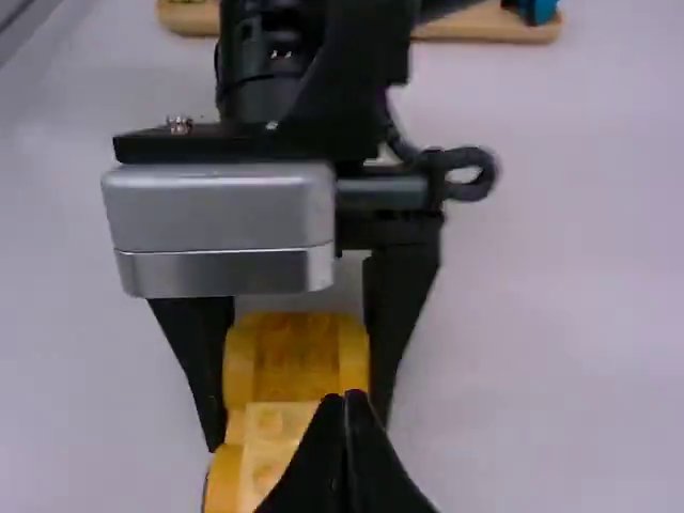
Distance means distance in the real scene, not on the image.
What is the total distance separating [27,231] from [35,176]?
0.045m

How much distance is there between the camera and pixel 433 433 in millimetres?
171

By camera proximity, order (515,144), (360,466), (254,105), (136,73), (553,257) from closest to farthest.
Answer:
(360,466), (254,105), (553,257), (515,144), (136,73)

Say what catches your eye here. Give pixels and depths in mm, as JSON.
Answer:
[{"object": "pale block", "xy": [265, 454], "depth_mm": 128}]

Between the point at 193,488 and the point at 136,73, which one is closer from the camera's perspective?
the point at 193,488

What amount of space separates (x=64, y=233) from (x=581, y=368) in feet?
0.890

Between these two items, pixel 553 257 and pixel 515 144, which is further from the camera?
pixel 515 144

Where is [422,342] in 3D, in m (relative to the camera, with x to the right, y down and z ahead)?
(0.037, 0.038, 0.195)

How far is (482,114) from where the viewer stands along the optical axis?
0.302 metres

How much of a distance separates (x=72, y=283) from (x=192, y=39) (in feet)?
0.821

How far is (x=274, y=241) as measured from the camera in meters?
0.106

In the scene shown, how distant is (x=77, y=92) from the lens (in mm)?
305

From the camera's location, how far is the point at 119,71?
32.3cm

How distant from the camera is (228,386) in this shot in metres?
0.149

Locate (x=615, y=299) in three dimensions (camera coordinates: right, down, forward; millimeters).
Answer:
(138, 20, 212)

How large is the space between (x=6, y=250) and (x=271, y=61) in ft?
0.601

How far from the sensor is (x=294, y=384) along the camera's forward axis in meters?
0.155

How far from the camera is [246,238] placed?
105 millimetres
